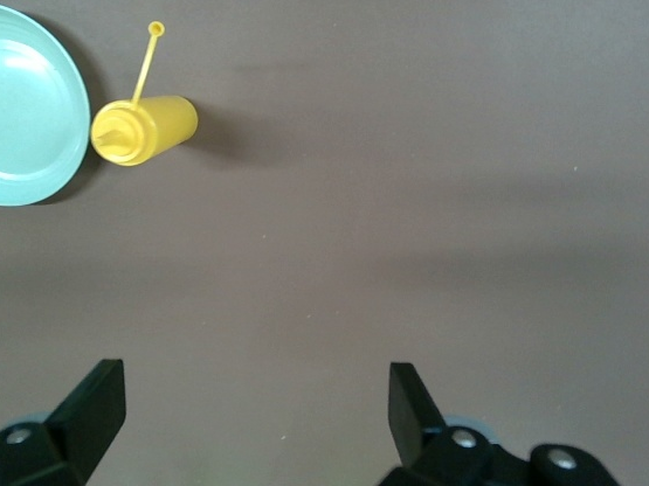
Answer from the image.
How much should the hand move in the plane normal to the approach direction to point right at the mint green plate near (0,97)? Left by 28 cm, up by 14 cm
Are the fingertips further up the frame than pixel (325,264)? No
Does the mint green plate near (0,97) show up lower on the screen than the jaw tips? No
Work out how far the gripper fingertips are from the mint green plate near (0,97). 45 cm
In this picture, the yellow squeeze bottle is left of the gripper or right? Left
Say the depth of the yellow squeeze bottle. 32 cm
